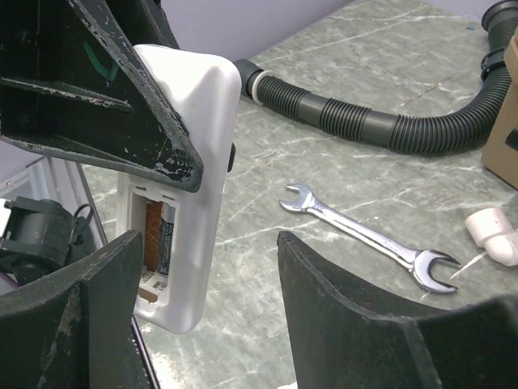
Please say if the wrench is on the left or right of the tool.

right

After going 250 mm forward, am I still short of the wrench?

Nope.

